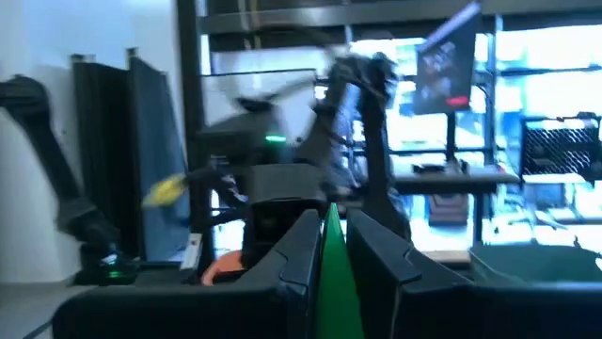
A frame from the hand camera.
(1) Checking: how far is the green block at (330,268) from my camera right now in m? No need to be exact.
Solution: 0.09 metres.
(2) Checking: how far is the spot at (569,26) from my camera right now in m? No need to be exact.
Solution: 2.91 metres.
(3) Checking: how far is the spot at (182,63) from my camera right now in m? No need to be exact.
Solution: 0.57 metres.
(4) Checking: how far is the spot at (446,171) from my camera right now in m? No need to be exact.
Solution: 0.97 metres.
(5) Checking: how far is the spot at (41,311) from my camera right now in m? No need to be exact.
Solution: 2.08 metres.
(6) Checking: how far is the spot at (339,103) from my camera right now in m? No need to be exact.
Solution: 0.37 metres.
(7) Need the farther of the spot at (82,228) and the spot at (39,50) from the camera.
Solution: The spot at (39,50).
